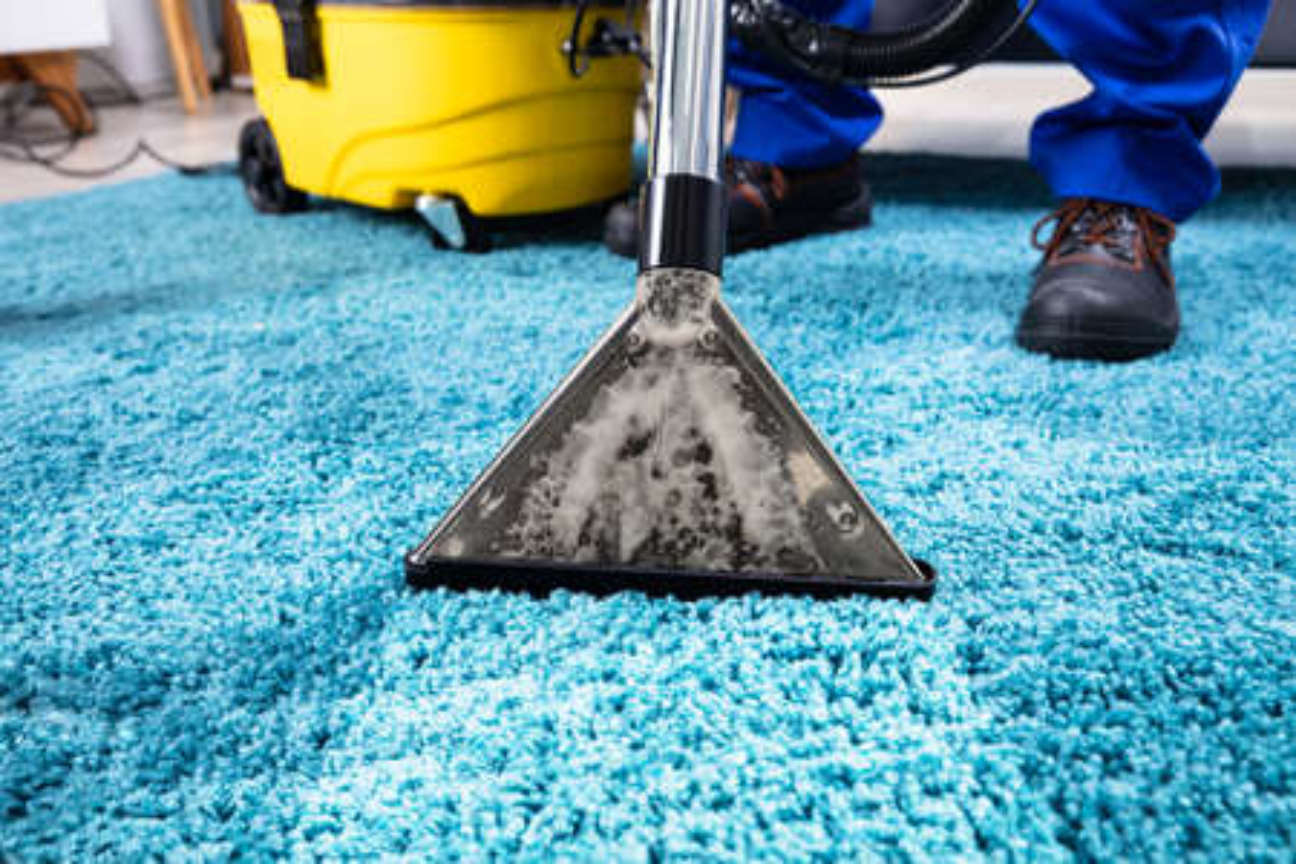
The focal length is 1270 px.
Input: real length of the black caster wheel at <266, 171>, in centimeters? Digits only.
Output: 9.0
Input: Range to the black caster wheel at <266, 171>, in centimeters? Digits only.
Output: 122.4
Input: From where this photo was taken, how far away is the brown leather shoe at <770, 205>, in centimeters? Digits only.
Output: 108.0
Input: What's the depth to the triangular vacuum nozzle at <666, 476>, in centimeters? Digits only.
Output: 55.3
